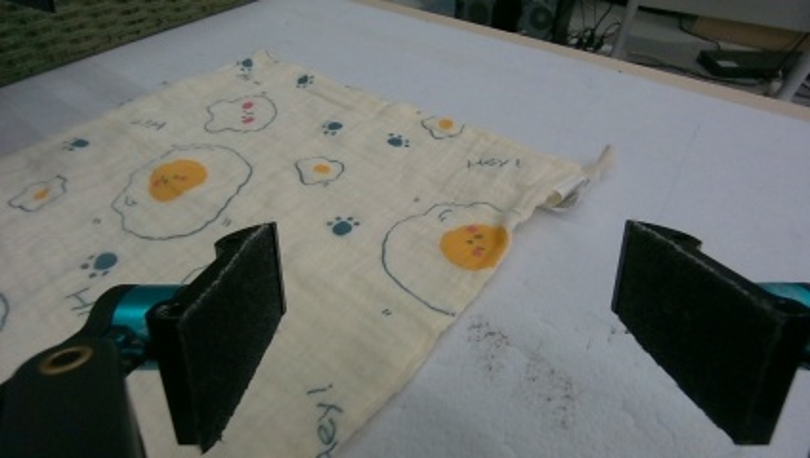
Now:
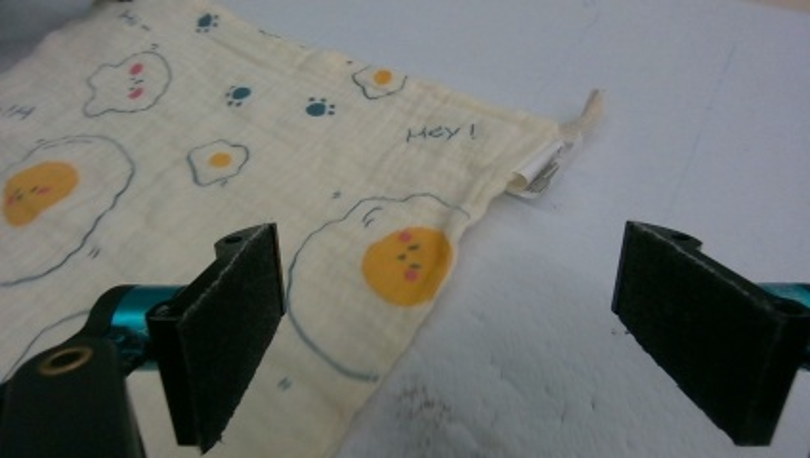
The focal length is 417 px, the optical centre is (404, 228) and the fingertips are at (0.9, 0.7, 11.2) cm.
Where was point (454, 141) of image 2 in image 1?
[504, 168]
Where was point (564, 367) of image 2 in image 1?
[587, 316]
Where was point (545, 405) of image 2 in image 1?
[575, 338]
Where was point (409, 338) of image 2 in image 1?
[477, 291]
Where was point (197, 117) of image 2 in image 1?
[300, 140]
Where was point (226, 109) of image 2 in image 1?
[323, 136]
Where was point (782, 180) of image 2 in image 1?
[737, 211]
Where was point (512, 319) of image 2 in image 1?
[550, 285]
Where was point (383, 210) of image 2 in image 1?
[453, 212]
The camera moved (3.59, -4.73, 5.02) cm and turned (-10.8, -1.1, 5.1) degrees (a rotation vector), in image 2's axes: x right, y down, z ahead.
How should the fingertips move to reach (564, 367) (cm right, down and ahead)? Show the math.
Same point in image 1: (587, 316)
Lens distortion: small
Without the rotation = (587, 316) rotated by (10.8, 1.1, -5.1) degrees = (597, 220)
Parallax in y = 220 - 367 = -147 px
Pixels from centre = 220 - 228 = -8 px
Depth = (focal length × move down - pixels from centre × move ahead) / parallax = (417 × (-4.73) - (-8) × 5.02) / (-147) = (-1972.41 - (-40.16)) / (-147) = -1932.25 / (-147) = 13.1 cm
Right of the camera = (x - centre x) × depth / focal length = (564 - 404) × 13.1 / 417 = 5.0 cm
Down from the camera = (y - centre y) × depth / focal length = (367 - 228) × 13.1 / 417 = 4.4 cm
From the fingertips = (right, down, depth) - fingertips = (5.0, 4.4, 13.1) - (0.9, 0.7, 11.2) = (4.1, 3.7, 1.9) cm
Between the fingers? no
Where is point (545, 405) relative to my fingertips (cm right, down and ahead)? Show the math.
Same point in image 1: (575, 338)
Lens distortion: small
Without the rotation = (575, 338) rotated by (10.8, 1.1, -5.1) degrees = (585, 242)
Parallax in y = 242 - 405 = -163 px
Pixels from centre = 242 - 228 = 14 px
Depth = (focal length × move down - pixels from centre × move ahead) / parallax = (417 × (-4.73) - 14 × 5.02) / (-163) = (-1972.41 - 70.28) / (-163) = -2042.69 / (-163) = 12.5 cm
Right of the camera = (x - centre x) × depth / focal length = (545 - 404) × 12.5 / 417 = 4.2 cm
Down from the camera = (y - centre y) × depth / focal length = (405 - 228) × 12.5 / 417 = 5.3 cm
From the fingertips = (right, down, depth) - fingertips = (4.2, 5.3, 12.5) - (0.9, 0.7, 11.2) = (3.3, 4.6, 1.3) cm
Between the fingers? no
